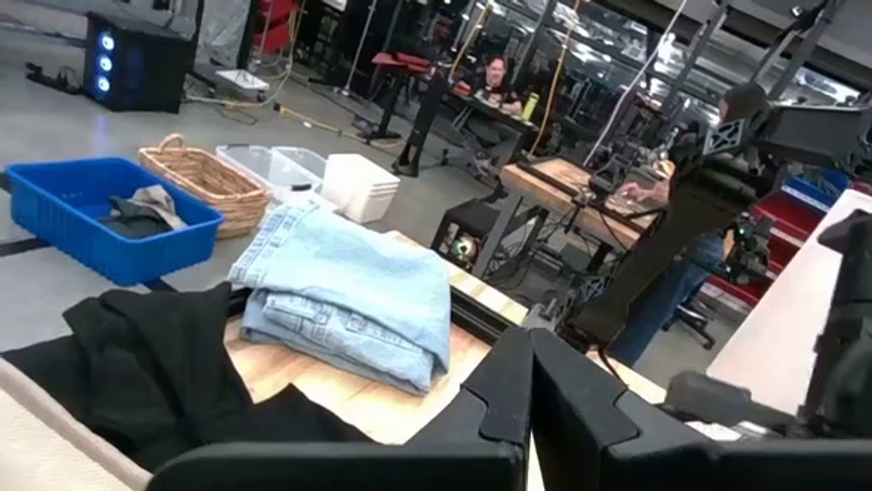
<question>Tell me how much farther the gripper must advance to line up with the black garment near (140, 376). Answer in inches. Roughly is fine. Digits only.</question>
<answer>10</answer>
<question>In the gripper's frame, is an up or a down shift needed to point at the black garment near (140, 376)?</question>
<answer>down</answer>
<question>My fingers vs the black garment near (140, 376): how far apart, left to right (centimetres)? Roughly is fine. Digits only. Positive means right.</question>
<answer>-30</answer>
